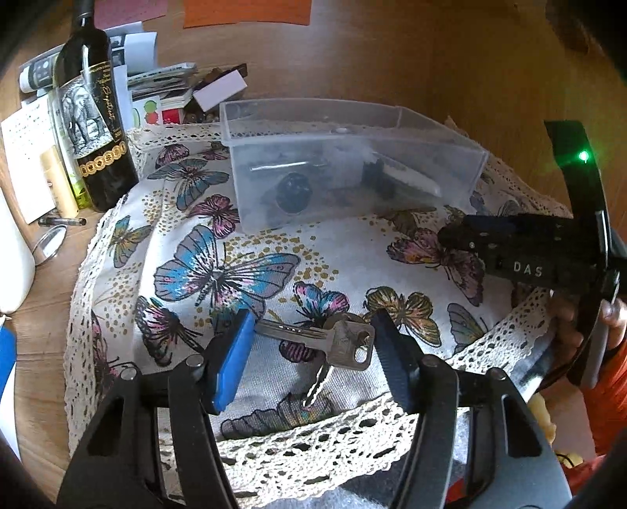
### Give the 3D distance separating point [334, 139] and point [317, 404].
(A) 69 mm (B) 146 mm
(B) 146 mm

### Give the 3D distance separating point [493, 123] and point [321, 409].
(A) 508 mm (B) 319 mm (C) 808 mm
(A) 508 mm

### Give the 3D distance separating point [380, 227] and point [371, 212].
18 mm

### What's the camera's distance to point [334, 139]?
(A) 137 mm (B) 233 mm (C) 81 mm (D) 397 mm
(A) 137 mm

